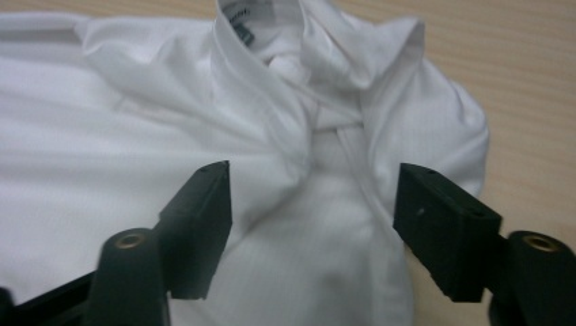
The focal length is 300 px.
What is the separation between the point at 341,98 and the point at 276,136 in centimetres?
4.6

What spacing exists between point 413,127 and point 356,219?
0.197 feet

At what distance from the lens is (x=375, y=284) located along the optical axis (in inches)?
5.32

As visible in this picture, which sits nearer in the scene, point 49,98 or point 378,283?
point 378,283

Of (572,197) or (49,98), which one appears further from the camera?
(49,98)

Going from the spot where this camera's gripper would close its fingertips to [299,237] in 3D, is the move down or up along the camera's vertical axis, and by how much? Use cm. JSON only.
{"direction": "down", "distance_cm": 3.2}

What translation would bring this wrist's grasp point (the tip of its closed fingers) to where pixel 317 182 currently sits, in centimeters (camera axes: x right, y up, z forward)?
(0.8, -0.5, 5.2)

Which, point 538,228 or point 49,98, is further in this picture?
point 49,98

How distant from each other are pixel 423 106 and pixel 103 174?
0.188 meters

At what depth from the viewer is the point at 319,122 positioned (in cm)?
17.4

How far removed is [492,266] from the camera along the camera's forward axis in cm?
6.9

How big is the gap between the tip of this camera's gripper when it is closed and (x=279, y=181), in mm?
49

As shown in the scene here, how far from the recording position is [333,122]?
17.3 cm

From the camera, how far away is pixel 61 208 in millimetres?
167

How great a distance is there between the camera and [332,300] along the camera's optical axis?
0.449 ft

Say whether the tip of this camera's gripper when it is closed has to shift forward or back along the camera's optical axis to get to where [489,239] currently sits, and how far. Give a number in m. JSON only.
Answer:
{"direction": "back", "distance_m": 0.045}

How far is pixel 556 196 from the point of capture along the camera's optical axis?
0.142 m

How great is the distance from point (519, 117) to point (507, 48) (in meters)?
0.051

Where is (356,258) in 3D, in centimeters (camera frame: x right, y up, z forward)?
(3.3, -4.7, 14.3)

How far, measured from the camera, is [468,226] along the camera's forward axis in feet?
0.220

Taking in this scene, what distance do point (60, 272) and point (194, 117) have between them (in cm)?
11.0

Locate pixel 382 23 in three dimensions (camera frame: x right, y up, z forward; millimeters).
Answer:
(62, 91, 192)

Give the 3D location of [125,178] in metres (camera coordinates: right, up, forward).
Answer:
(-0.093, -0.009, 0.170)

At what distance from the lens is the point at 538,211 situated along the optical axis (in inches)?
5.48

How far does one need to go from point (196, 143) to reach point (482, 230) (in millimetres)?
150
